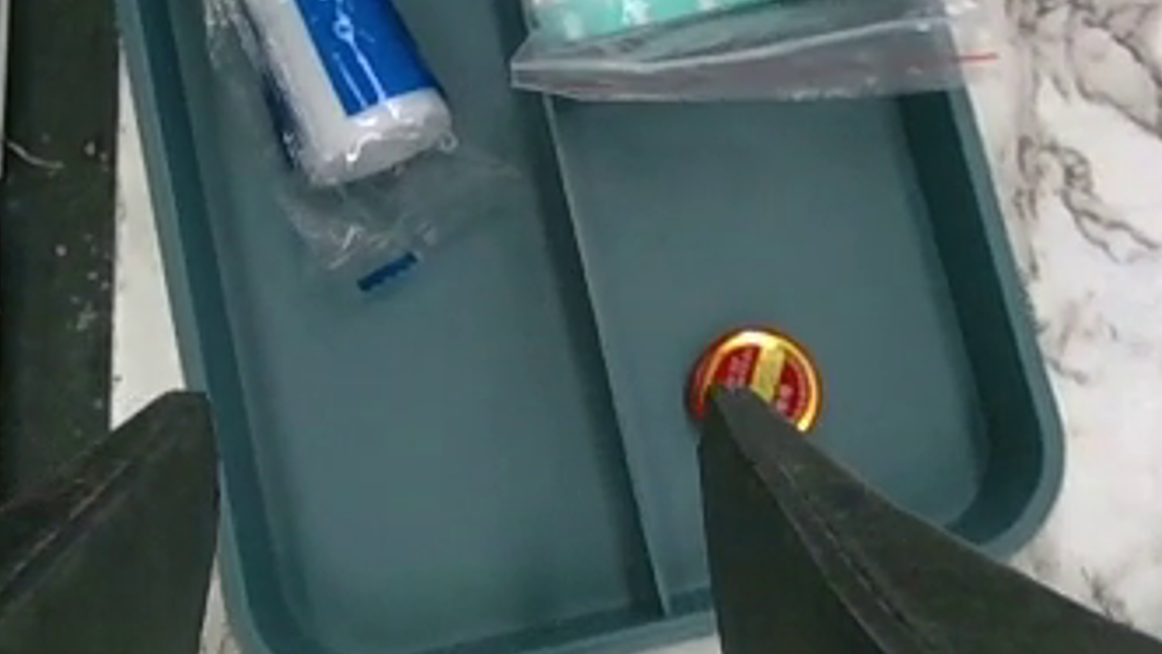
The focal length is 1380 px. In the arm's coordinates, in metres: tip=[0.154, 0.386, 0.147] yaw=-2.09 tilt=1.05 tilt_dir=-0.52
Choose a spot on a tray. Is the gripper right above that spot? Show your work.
Tray: at (432, 445)
Going straight down, the gripper lands at: (481, 452)
Offset right in the picture ≈ -0.010 m
Offset up in the picture ≈ 0.001 m
Picture right, in the arm's axes = (cos(yaw), sin(yaw)) = (cos(-2.09), sin(-2.09)) = (-0.496, -0.868)
Picture up, in the arm's axes = (-sin(yaw), cos(yaw)) = (0.868, -0.496)
Move = offset right × picture right + offset up × picture up = -0.010 × (-0.496, -0.868) + 0.001 × (0.868, -0.496) = (0.006, 0.008) m
New position = tip + move = (0.154, 0.386) + (0.006, 0.008) = (0.160, 0.394) m
Distance to move = √(0.006² + 0.008²) = 0.010 m
Lined up (within 0.02 m)? 0.010 < 0.02, so yes
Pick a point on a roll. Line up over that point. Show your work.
Roll: at (299, 22)
Going straight down, the gripper lands at: (481, 452)
Offset right in the picture ≈ -0.034 m
Offset up in the picture ≈ 0.081 m
Picture right, in the arm's axes = (cos(yaw), sin(yaw)) = (cos(-2.09), sin(-2.09)) = (-0.496, -0.868)
Picture up, in the arm's axes = (-sin(yaw), cos(yaw)) = (0.868, -0.496)
Move = offset right × picture right + offset up × picture up = -0.034 × (-0.496, -0.868) + 0.081 × (0.868, -0.496) = (0.087, -0.011) m
New position = tip + move = (0.154, 0.386) + (0.087, -0.011) = (0.241, 0.375) m
Distance to move = √(0.087² + (-0.011)²) = 0.088 m
Already lined up (within 0.02 m)? 0.088 ≥ 0.02, so no
